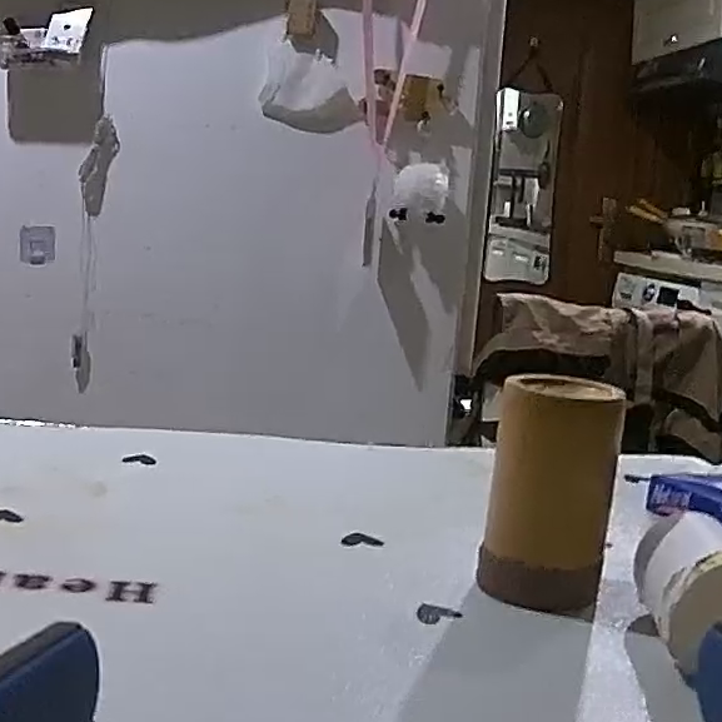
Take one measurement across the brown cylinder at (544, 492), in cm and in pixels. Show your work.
Actual size: about 6.7 cm
Opposite edges: (491, 484), (612, 503)
Apparent size = sqrt((612 - 491)^2 + (503 - 484)^2) = 122 px
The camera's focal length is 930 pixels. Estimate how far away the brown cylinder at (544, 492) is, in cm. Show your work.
Depth = focal length * actual size / apparent size = 930 * 6.7 / 122 = 51.1 cm
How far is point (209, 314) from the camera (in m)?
1.37
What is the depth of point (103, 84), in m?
1.27
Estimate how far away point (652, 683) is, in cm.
41.7
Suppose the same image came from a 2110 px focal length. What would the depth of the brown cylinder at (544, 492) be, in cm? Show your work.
Depth = focal length * actual size / apparent size = 2110 * 6.7 / 122 = 115.9 cm
